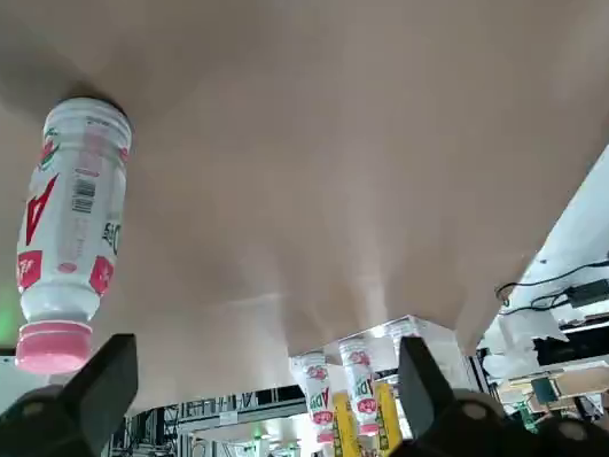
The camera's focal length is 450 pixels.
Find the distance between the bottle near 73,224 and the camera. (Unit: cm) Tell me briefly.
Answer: It's about 29.3 cm away.
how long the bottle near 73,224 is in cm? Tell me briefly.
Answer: 20.4 cm end to end.
